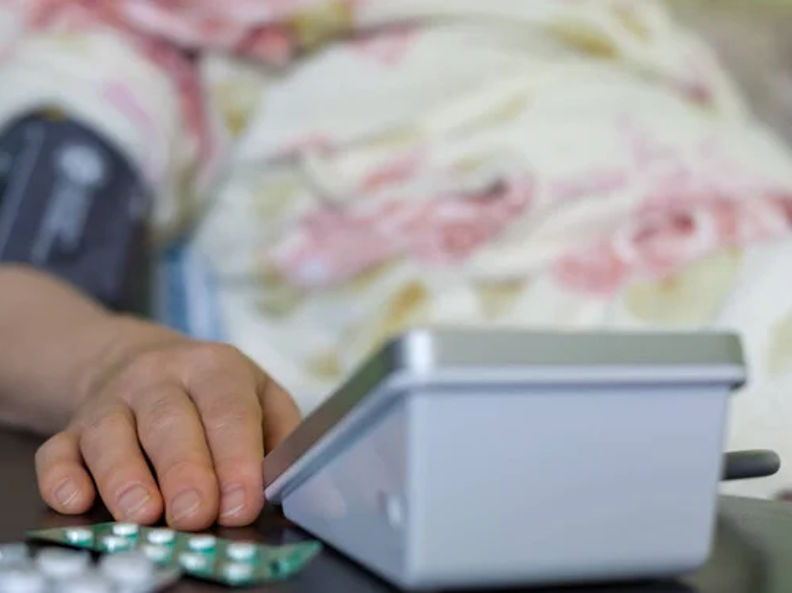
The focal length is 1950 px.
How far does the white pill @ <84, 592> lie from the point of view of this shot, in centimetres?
~54.7 centimetres
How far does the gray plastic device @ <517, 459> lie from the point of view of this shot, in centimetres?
~54.5 centimetres
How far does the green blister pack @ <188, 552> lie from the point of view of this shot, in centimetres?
~59.1 centimetres
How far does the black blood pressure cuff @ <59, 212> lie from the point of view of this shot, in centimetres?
~106.4 centimetres
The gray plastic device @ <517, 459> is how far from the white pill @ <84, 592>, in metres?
~0.127 metres
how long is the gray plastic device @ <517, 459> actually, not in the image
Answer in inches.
~5.1 inches
